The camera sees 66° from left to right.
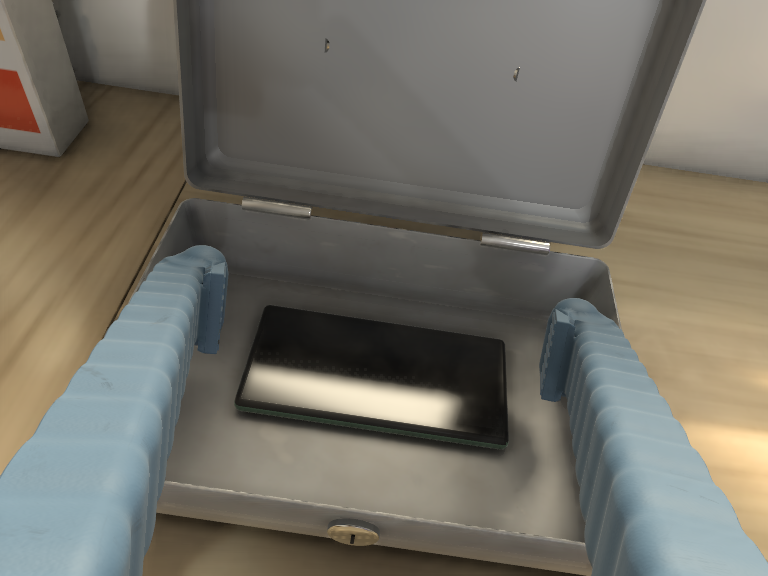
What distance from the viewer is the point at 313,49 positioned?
32.0cm

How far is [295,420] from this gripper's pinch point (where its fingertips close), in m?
0.072

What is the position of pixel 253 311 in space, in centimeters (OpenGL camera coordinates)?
(-7.8, -1.4, -35.4)

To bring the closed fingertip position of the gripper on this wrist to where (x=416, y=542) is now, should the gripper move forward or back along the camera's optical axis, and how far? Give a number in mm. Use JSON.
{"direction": "back", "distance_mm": 44}

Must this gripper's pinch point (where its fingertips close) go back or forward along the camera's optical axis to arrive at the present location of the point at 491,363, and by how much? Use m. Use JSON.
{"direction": "forward", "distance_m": 0.033}

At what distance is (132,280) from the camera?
366 millimetres

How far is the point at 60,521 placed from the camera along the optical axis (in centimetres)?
8.3

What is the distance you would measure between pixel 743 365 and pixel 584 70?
0.691ft

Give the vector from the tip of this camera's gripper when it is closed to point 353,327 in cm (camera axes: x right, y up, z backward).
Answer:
(-1.9, -0.7, -4.0)

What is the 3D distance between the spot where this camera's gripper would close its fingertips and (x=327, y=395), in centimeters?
5.2

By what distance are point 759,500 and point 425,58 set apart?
11.57 inches

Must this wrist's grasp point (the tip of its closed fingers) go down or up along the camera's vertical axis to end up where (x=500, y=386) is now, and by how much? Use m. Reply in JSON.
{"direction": "down", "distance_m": 0.039}

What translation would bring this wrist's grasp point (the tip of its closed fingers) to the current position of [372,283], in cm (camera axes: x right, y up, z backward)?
(-0.8, 1.8, -6.9)

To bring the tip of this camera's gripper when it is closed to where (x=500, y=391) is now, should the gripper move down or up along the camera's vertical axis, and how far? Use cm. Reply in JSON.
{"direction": "down", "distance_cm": 4.1}

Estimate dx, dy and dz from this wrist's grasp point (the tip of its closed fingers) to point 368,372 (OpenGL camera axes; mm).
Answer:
(-9, -31, -20)

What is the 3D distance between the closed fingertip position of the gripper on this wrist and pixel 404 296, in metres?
0.072

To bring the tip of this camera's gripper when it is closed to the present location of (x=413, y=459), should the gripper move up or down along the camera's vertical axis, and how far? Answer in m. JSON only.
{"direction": "down", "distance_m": 0.072}

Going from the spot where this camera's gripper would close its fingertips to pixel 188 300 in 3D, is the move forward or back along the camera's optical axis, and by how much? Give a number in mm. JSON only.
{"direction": "back", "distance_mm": 83}

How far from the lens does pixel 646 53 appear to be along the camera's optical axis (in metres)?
0.307

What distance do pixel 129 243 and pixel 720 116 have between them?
1.492ft
